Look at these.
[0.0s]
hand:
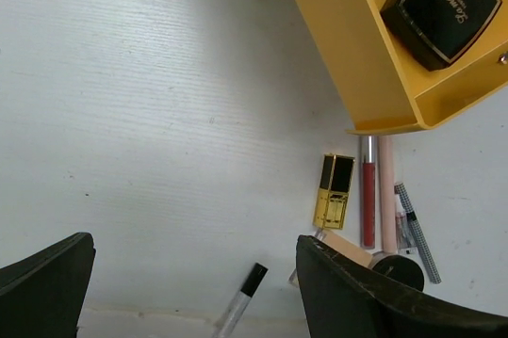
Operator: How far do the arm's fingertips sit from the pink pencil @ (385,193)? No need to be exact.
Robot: 310 mm
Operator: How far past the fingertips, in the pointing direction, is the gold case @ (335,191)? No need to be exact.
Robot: 159 mm
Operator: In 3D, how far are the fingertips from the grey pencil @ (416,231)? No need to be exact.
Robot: 346 mm
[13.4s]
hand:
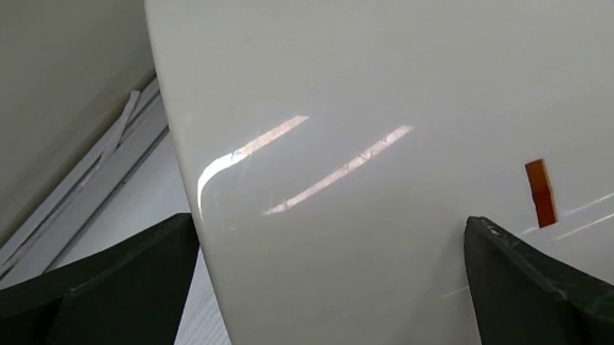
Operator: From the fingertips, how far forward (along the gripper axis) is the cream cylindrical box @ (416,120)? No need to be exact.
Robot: 18 mm
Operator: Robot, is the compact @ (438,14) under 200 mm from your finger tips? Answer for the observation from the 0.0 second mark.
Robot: no
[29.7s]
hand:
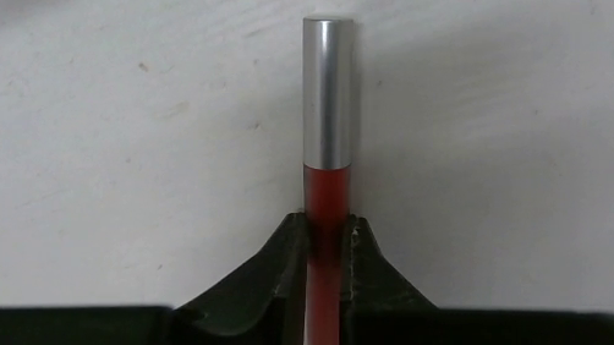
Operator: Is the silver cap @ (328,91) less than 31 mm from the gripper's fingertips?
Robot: no
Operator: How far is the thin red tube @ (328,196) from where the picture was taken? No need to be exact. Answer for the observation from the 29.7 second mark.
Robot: 141 mm
